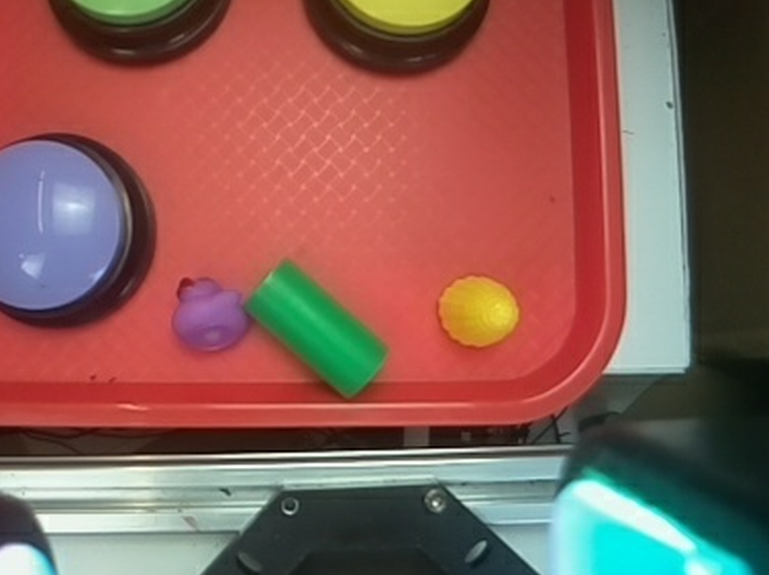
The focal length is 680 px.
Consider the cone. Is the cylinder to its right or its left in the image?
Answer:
left
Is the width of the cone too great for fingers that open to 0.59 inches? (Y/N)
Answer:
Y.
